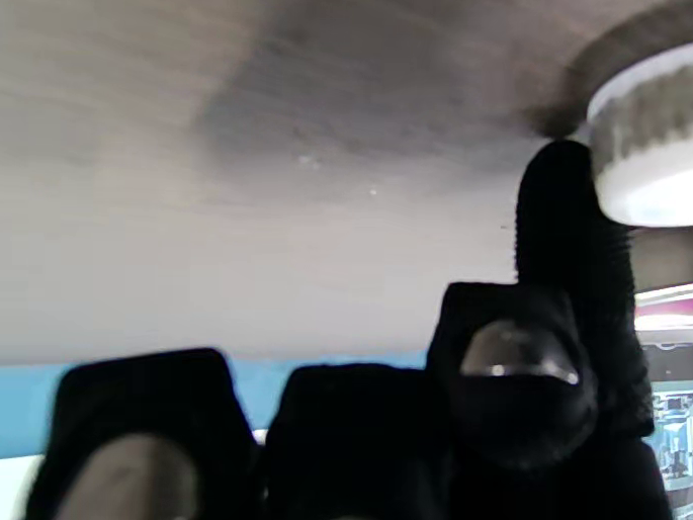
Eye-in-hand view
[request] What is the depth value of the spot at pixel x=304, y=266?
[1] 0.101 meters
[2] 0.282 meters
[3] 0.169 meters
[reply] [3] 0.169 meters
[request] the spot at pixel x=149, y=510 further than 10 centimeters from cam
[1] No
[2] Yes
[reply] [1] No
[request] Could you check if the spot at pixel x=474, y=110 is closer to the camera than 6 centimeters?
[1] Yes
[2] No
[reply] [2] No
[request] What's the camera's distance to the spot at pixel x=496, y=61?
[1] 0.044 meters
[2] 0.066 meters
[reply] [2] 0.066 meters
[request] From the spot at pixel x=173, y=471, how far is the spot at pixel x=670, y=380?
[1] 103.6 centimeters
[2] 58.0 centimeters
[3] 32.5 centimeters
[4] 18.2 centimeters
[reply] [1] 103.6 centimeters
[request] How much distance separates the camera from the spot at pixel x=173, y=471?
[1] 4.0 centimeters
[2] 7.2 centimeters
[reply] [2] 7.2 centimeters
